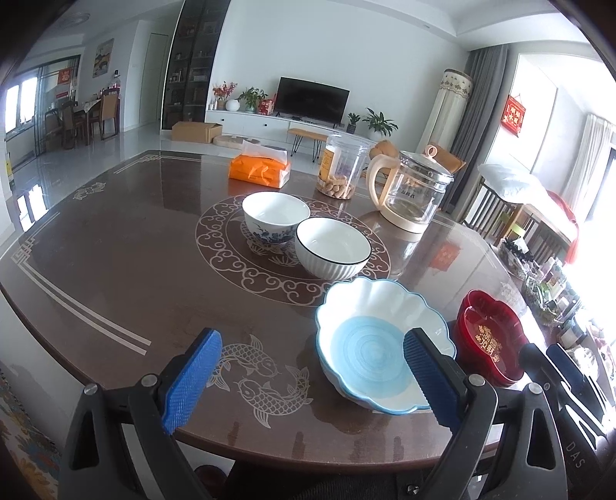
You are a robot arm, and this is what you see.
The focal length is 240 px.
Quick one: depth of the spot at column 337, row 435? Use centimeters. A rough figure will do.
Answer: Its depth is about 19 cm.
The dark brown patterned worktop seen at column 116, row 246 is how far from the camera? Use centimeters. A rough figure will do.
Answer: That's 29 cm.
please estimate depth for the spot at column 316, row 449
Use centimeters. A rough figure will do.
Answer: Its depth is about 17 cm.
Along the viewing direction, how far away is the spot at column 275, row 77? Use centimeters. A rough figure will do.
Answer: Close to 223 cm.
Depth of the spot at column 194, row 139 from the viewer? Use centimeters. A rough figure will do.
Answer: Approximately 235 cm.
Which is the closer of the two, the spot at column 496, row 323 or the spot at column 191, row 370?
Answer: Looks like the spot at column 191, row 370.
